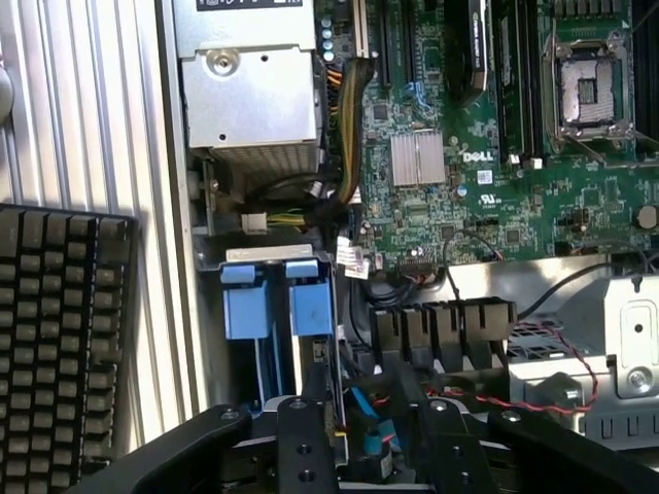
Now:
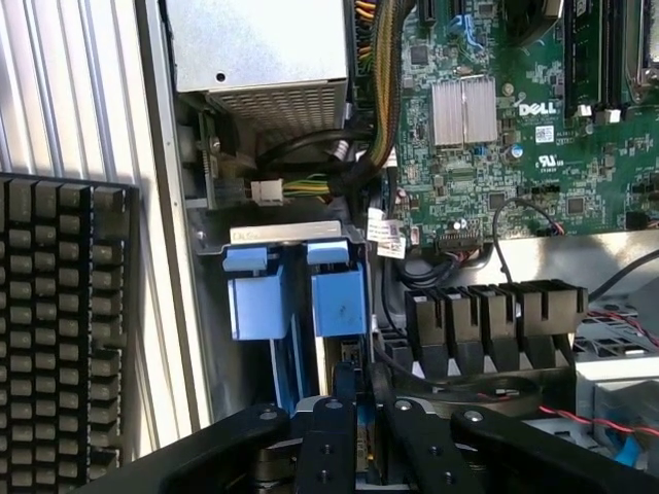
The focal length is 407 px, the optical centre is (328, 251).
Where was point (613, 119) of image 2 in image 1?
[536, 166]
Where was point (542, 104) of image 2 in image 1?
[481, 153]
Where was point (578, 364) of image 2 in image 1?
[511, 366]
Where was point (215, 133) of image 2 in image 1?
[214, 176]
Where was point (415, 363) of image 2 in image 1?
[376, 367]
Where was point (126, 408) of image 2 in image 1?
[118, 419]
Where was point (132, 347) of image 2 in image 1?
[126, 362]
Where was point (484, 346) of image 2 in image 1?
[433, 351]
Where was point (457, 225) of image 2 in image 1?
[414, 252]
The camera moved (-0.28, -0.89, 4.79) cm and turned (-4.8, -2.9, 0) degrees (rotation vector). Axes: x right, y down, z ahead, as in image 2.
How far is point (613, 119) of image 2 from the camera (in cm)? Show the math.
Match in image 1: (536, 166)
Lens distortion: small
Corrected for the turn = (536, 166) rotated by (4.8, 2.9, 0) degrees = (568, 127)
Disparity in x = 568 - 613 = -45 px
Pixels from centre = 568 - 328 = 240 px
Depth = (focal length * move right - pixels from centre * move ahead) / disparity = (407 * (-0.28) - 240 * 4.79) / (-45) = (-113.96 - 1149.6) / (-45) = -1263.56 / (-45) = 28.1 cm
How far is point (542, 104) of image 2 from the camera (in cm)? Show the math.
Match in image 1: (481, 153)
Lens distortion: small
Corrected for the turn = (481, 153) rotated by (4.8, 2.9, 0) degrees = (509, 114)
Disparity in x = 509 - 542 = -33 px
Pixels from centre = 509 - 328 = 181 px
Depth = (focal length * move right - pixels from centre * move ahead) / disparity = (407 * (-0.28) - 181 * 4.79) / (-33) = (-113.96 - 866.99) / (-33) = -980.95 / (-33) = 29.7 cm
